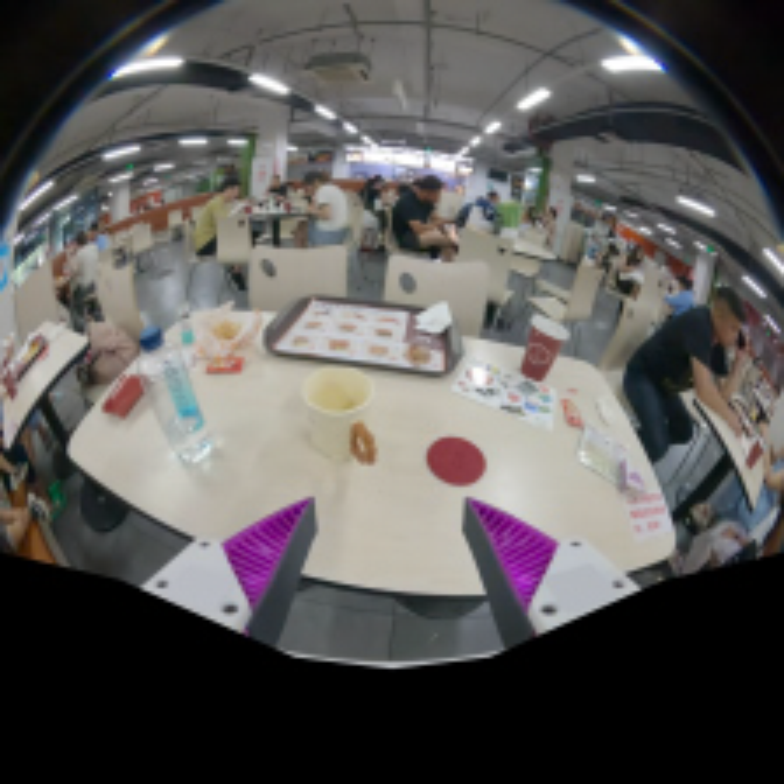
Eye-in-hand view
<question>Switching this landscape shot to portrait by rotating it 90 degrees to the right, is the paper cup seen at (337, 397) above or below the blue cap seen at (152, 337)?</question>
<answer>below</answer>
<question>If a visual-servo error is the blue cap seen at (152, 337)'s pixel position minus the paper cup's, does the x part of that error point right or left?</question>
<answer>left</answer>
